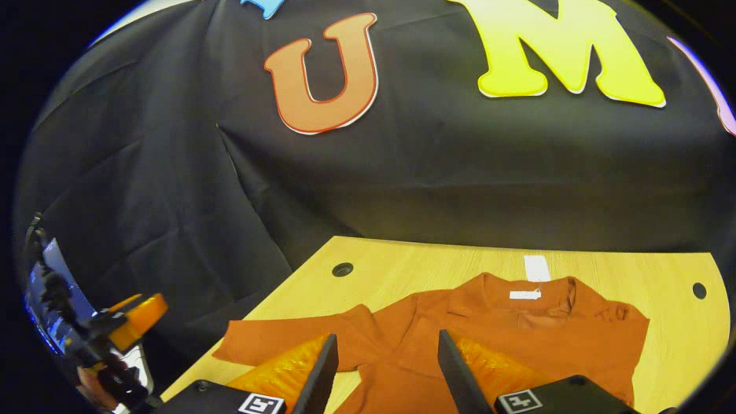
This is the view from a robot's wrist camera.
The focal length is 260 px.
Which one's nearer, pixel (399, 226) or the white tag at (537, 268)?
the white tag at (537, 268)
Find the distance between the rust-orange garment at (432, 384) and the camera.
approximately 238 millimetres
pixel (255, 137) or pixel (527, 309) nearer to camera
pixel (527, 309)
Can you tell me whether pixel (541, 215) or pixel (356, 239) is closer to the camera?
pixel (541, 215)
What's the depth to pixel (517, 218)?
approximately 438 millimetres
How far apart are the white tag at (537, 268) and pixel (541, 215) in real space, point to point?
approximately 118 millimetres
